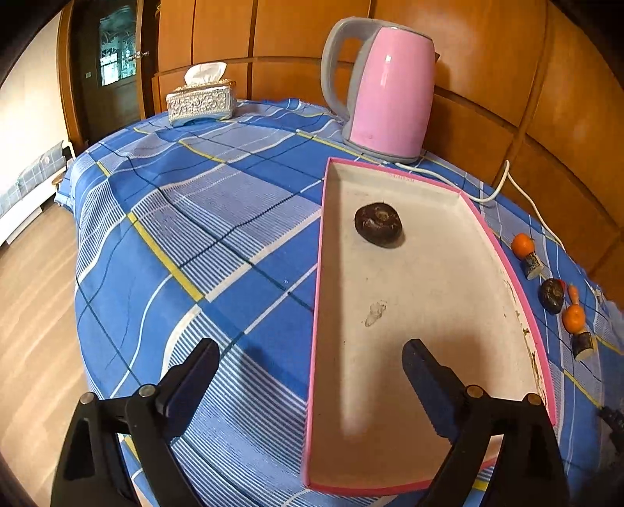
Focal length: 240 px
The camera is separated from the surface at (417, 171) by 33.6 centimetres.
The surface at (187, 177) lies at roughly 27.0 centimetres from the camera.
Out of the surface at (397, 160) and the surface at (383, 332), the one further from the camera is the surface at (397, 160).
